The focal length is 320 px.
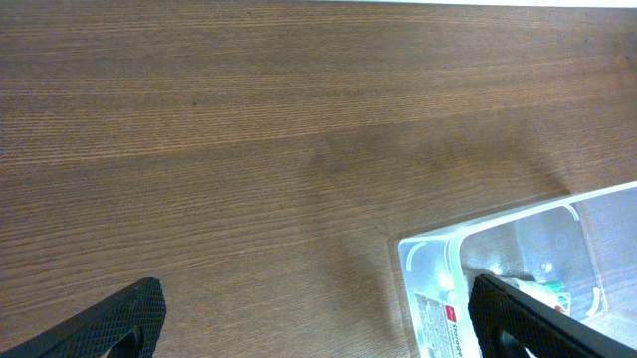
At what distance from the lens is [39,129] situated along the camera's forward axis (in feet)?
0.83

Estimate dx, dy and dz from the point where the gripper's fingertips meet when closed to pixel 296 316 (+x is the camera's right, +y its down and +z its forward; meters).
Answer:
(-0.021, 0.092, 0.201)

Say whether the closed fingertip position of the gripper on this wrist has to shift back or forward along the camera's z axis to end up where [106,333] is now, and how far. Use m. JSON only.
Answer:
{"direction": "back", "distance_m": 0.025}

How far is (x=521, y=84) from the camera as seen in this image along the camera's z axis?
0.43 meters

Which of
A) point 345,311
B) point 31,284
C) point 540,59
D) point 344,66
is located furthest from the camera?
point 540,59

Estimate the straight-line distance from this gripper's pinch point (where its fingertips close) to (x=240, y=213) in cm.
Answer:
21.1

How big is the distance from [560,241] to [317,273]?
0.33 metres

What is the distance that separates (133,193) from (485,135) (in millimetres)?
390

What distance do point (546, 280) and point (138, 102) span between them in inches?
19.48

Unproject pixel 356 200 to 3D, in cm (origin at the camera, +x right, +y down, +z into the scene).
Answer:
(3.7, 2.1, 33.2)

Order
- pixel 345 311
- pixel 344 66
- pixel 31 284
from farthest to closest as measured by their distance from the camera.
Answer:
pixel 344 66
pixel 345 311
pixel 31 284

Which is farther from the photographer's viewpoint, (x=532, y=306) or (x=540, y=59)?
(x=540, y=59)

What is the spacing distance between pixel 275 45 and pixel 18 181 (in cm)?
24.6

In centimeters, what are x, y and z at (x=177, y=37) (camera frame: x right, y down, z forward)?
(-13.2, -13.3, 29.8)

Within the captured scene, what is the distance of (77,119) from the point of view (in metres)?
0.26

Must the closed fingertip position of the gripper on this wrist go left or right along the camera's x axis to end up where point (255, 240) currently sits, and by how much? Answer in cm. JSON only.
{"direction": "left", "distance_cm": 5.8}

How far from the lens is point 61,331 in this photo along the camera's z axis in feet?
0.20

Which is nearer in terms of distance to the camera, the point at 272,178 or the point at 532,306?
the point at 532,306

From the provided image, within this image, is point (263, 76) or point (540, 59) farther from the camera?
point (540, 59)

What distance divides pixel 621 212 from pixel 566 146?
0.428ft

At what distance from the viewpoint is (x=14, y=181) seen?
0.802 ft

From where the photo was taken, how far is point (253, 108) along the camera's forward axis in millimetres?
312

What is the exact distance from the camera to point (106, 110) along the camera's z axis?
271 millimetres

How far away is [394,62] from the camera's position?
37.2 centimetres

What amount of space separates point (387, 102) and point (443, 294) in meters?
0.21

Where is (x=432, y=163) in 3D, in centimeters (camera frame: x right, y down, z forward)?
(12.8, -1.9, 36.9)

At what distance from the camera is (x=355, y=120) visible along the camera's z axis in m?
0.34
